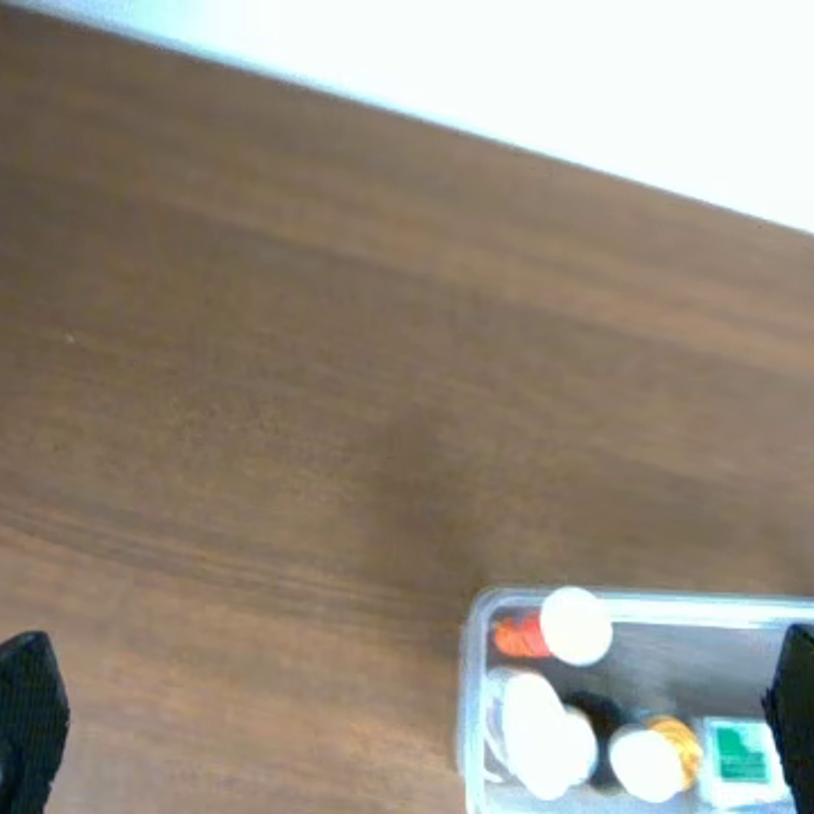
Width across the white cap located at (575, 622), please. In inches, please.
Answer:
1.5 inches
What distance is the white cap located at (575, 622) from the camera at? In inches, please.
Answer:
14.9 inches
